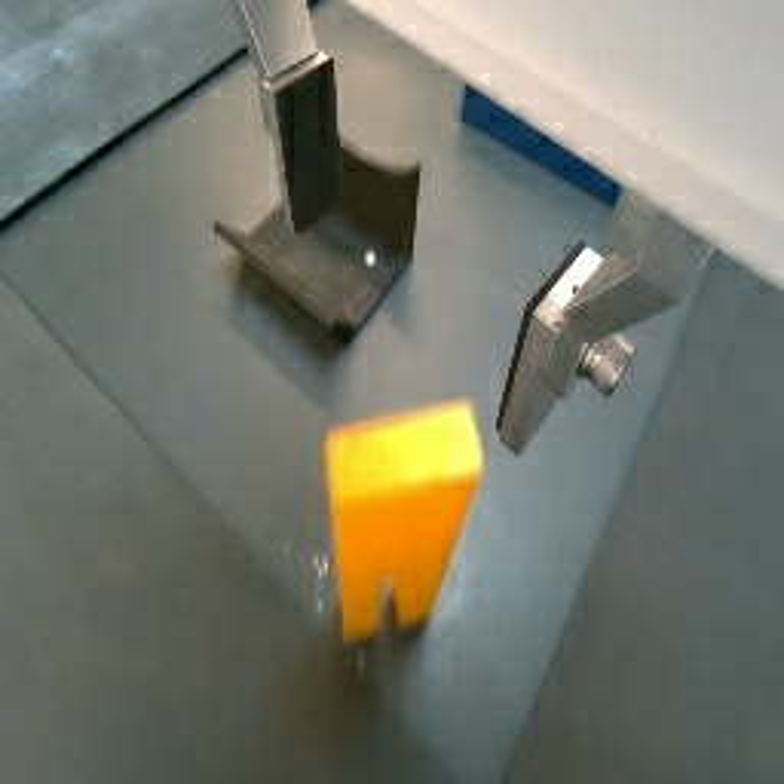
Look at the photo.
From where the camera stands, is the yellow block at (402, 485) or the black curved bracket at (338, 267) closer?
The yellow block
